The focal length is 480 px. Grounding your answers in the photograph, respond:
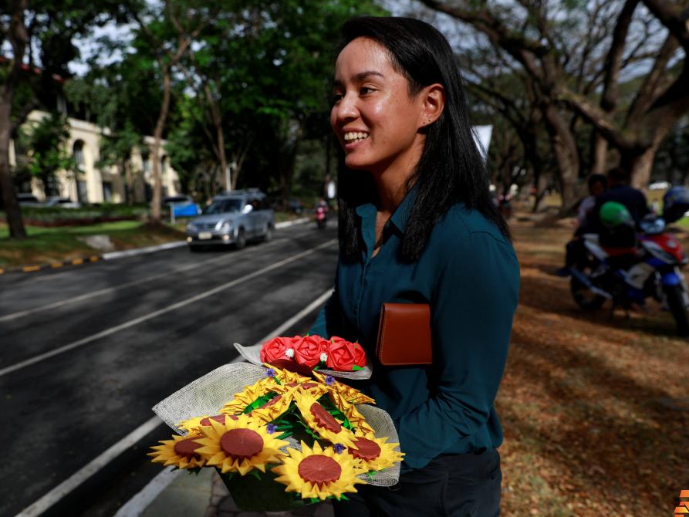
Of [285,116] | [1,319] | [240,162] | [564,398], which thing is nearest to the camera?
[564,398]

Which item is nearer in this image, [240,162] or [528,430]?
[528,430]

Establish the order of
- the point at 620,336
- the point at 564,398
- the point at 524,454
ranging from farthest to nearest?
the point at 620,336 > the point at 564,398 > the point at 524,454

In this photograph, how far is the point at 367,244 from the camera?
4.96 feet

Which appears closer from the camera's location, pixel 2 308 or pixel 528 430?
pixel 528 430

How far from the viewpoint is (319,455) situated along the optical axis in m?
1.05

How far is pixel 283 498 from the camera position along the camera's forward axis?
3.46ft

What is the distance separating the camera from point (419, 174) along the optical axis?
1.41 metres

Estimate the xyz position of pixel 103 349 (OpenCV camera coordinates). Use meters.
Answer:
(-3.16, 1.19, 6.28)

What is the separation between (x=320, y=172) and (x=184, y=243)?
50.5 metres

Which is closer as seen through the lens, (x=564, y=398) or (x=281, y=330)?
(x=564, y=398)

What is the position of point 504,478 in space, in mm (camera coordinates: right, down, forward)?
(1069, 1469, 3219)

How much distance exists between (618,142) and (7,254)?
1868cm

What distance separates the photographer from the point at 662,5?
10.7 metres

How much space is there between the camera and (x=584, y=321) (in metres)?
7.09

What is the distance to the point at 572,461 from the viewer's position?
3403 mm

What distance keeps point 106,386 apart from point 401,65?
4.98 m

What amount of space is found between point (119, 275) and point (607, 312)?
10.9 meters

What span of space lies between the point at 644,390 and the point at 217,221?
47.2 ft

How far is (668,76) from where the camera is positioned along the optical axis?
65.4 ft

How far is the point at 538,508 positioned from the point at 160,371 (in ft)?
13.7

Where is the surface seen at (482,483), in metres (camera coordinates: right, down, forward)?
(0.40, 0.65, 1.39)

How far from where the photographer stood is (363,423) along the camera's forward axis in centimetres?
122
